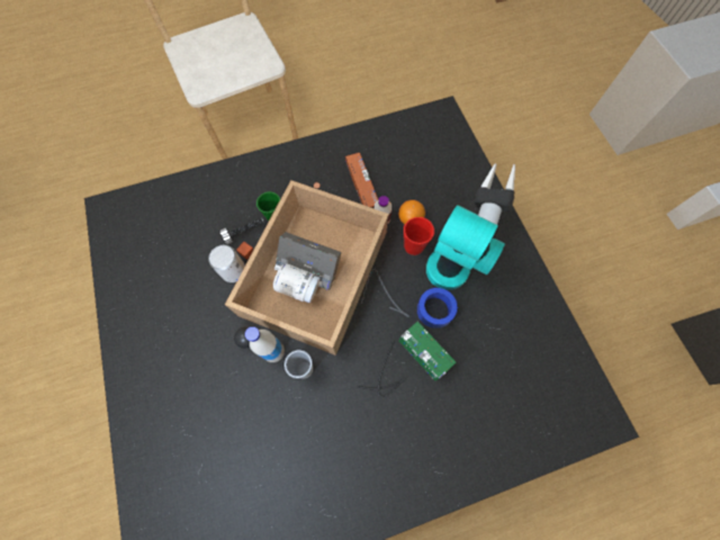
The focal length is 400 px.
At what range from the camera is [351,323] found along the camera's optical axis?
3.716 feet

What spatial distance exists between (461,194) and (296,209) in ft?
1.73

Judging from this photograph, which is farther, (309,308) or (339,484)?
(309,308)

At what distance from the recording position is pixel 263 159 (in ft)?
4.37

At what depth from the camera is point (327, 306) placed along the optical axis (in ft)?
3.77

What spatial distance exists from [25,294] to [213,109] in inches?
51.18

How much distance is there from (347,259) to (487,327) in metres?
0.45

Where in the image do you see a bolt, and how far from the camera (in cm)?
(236, 232), 120.6 cm

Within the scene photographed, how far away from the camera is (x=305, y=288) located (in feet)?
3.50

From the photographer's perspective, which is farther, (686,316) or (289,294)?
(686,316)

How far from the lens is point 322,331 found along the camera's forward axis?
1122 mm

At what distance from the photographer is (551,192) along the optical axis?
6.674 ft

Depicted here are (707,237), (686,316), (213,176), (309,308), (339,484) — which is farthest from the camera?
(707,237)

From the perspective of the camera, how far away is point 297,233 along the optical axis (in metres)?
1.23

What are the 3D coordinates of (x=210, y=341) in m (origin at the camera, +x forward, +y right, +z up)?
(1.117, -0.415, -0.199)

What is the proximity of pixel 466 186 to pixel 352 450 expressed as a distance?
0.86 meters

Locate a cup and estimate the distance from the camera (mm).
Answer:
(417, 233), 1198 mm

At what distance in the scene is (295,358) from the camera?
103.5cm

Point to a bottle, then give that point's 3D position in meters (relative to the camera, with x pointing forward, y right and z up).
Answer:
[264,344], at (0.946, -0.224, -0.176)

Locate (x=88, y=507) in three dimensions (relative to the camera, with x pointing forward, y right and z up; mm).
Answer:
(1547, -1047, -917)
